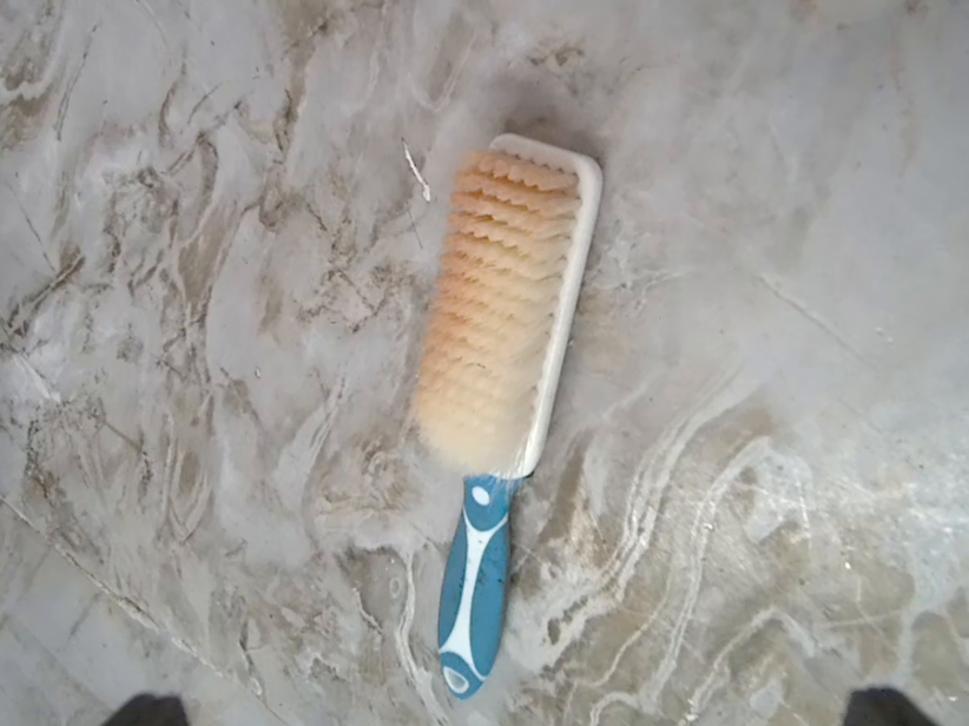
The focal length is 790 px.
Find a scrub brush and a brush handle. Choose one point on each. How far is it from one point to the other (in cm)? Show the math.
Scrub brush: pixel (523, 203), depth: about 19.6 cm
Brush handle: pixel (483, 522), depth: about 25.3 cm
Difference across the image: about 9.1 cm
Depth difference = 25.3 - 19.6 = 5.7 cm
Distance = sqrt(difference across the image^2 + depth difference^2) = sqrt(9.1^2 + 5.7^2) = 10.7 cm
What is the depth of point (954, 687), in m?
0.206
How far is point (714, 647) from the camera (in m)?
0.238
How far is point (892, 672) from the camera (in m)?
0.213
